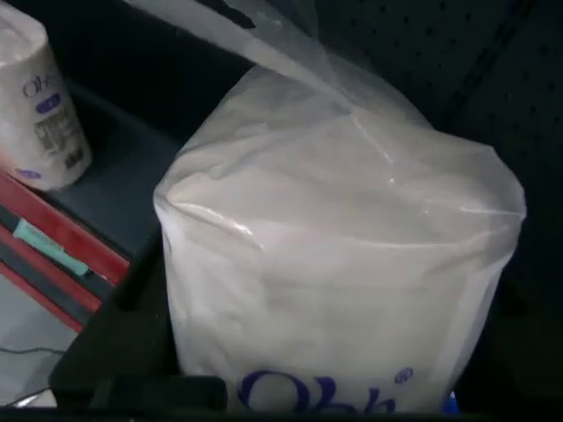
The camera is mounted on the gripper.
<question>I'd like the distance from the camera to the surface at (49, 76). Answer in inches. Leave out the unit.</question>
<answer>12.4</answer>
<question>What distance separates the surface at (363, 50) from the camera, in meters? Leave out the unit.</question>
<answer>0.430</answer>
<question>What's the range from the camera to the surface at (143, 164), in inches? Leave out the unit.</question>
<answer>16.8</answer>
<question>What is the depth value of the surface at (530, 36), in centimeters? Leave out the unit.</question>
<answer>34.0</answer>
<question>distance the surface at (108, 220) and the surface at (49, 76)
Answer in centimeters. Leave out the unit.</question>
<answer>14.2</answer>
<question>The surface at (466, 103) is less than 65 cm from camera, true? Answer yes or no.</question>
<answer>Yes.</answer>
